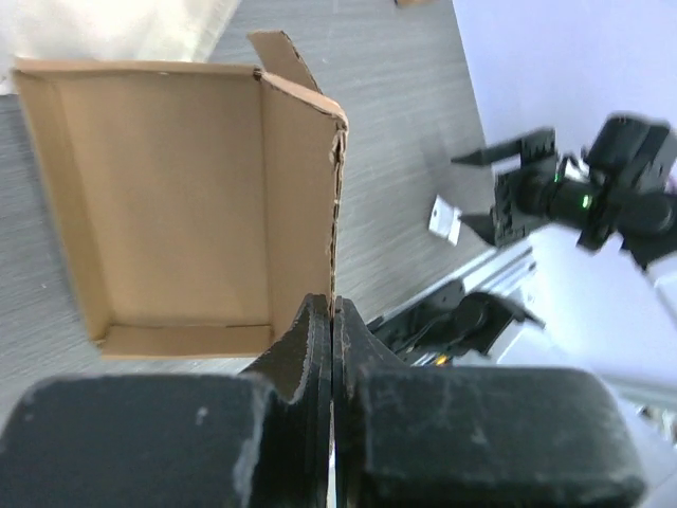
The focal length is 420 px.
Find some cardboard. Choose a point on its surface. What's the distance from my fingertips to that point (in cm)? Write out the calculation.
Where the fingertips would meet: at (330, 307), depth: about 14.9 cm
Cardboard: at (191, 175), depth: about 26.9 cm
Forward = object depth - fingertip depth = 26.9 - 14.9 = 12.0 cm
Right of the fingertips: about -9.2 cm
Down from the fingertips: about -7.1 cm
Total distance = sqrt(forward^2 + right^2 + down^2) = sqrt(12.0^2 + (-9.2)^2 + (-7.1)^2) = 16.7 cm
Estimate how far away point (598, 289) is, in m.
0.682
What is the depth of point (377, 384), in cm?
3.6
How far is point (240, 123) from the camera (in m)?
0.259
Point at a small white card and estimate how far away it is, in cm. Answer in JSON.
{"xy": [445, 216], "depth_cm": 61.0}
